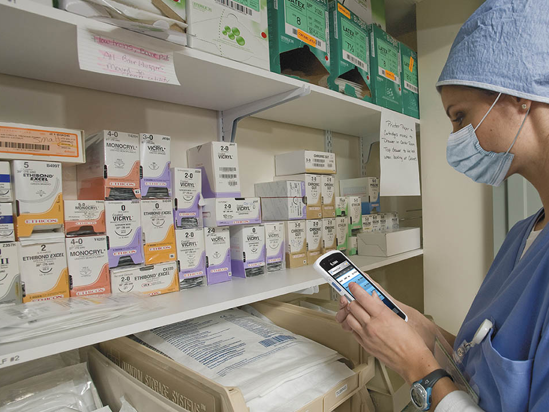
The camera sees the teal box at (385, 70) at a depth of one hundred twelve centimetres.
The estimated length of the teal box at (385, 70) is twenty-two centimetres.
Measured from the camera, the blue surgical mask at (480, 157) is sixty-two centimetres away.
